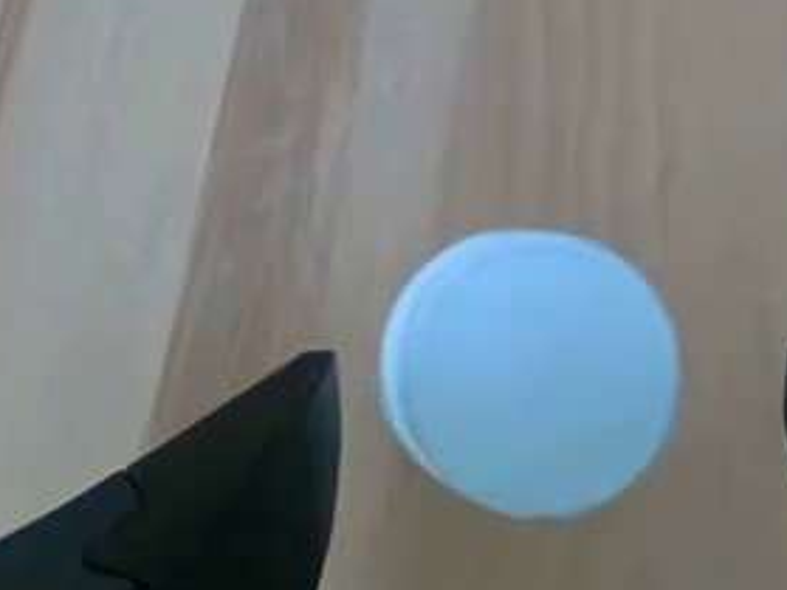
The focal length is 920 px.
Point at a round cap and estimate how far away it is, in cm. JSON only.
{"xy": [531, 345], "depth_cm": 11.3}
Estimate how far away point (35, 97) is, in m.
0.18
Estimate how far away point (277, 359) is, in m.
0.18
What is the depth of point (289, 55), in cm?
18.7
